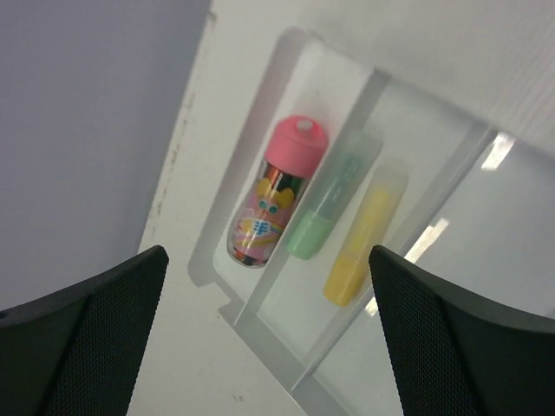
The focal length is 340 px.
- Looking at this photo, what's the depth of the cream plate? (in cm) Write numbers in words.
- Not in frame
- What is the depth value of the pink tube? (in cm) Write numbers in words.
- Twenty-seven centimetres
- What is the depth value of the yellow highlighter? (in cm) Write numbers in words.
- Twenty-five centimetres
- How far would I have to move to get from point column 323, row 183 to point column 207, row 20 in a straight line? (in cm) Write numbers in words.
- Twenty-two centimetres
- Report the depth value at point column 273, row 126. (in cm) Write numbers in words.
- Thirty centimetres
- Where in the image can you see a mint-green highlighter?
- column 324, row 213
